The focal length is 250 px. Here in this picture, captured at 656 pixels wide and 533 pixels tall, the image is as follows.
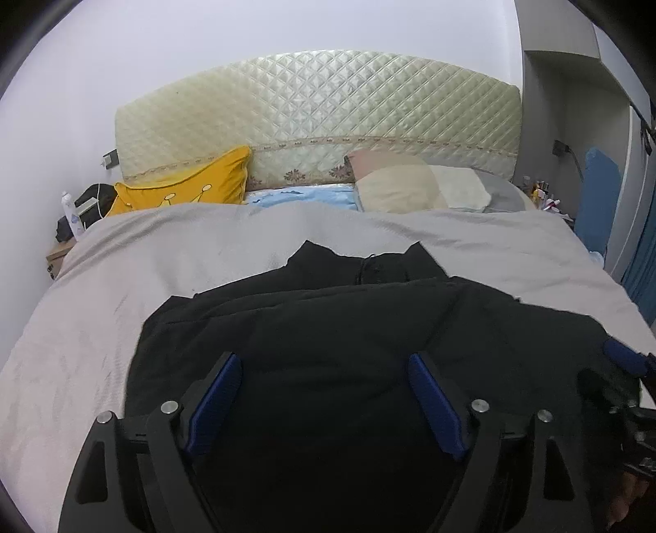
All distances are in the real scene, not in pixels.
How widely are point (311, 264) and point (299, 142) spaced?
65.4 centimetres

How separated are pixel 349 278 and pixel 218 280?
0.229 metres

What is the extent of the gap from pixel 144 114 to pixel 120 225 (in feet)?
1.723

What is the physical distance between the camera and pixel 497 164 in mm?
792

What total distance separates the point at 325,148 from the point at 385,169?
0.256m

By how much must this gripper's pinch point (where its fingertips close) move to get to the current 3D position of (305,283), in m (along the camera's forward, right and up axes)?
(0.182, -0.025, 0.038)

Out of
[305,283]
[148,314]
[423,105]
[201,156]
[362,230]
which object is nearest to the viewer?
[305,283]

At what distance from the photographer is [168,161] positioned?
0.758 meters

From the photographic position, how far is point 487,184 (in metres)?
0.627

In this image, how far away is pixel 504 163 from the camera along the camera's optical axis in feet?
2.595

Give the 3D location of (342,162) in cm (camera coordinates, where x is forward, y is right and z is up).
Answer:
(82.7, 5.8, 44.4)

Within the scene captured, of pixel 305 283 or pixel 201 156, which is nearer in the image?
pixel 305 283

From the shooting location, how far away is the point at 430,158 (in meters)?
0.794

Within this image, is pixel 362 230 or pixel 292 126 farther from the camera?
pixel 292 126

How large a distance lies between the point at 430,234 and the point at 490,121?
73.8 centimetres

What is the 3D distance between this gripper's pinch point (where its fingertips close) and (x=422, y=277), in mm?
239

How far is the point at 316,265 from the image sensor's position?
1.114ft

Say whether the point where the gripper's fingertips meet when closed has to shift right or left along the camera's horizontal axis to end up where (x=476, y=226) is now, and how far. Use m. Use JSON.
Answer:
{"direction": "right", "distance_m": 0.351}

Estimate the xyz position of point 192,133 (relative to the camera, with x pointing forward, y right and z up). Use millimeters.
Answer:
(710, -496, 568)

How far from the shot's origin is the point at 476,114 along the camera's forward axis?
2.211 ft

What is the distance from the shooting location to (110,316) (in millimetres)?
347

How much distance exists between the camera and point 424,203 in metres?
0.601

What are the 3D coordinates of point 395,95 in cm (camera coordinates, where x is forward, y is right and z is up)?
(66.8, 24.2, 66.6)

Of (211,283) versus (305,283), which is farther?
(211,283)

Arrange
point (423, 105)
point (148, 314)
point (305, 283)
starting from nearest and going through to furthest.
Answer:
point (305, 283), point (148, 314), point (423, 105)

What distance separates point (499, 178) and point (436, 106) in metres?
0.341

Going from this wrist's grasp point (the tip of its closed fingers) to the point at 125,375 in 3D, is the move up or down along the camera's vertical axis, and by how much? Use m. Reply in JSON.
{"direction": "down", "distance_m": 0.096}
